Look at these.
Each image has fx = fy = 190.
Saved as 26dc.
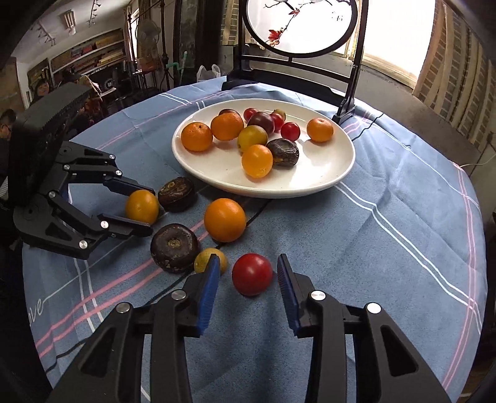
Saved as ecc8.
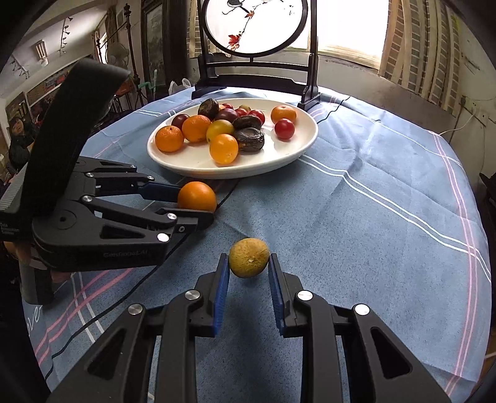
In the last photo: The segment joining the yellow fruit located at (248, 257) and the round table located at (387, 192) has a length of 206 mm.
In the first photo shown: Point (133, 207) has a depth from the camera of 159 mm.
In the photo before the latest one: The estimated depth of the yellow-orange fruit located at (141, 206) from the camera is 161 mm.
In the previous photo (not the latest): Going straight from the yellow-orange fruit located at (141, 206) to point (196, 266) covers 80 mm.
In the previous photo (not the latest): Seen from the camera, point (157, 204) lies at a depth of 175 mm.
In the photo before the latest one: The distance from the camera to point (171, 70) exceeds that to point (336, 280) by 1329 mm.
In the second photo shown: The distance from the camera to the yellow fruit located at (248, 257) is 113 mm.
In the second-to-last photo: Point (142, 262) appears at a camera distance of 154 mm.
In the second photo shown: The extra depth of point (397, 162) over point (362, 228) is 79 mm.
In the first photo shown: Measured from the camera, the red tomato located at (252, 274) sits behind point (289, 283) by 39 mm.
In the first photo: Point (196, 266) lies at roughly 141 mm from the camera.
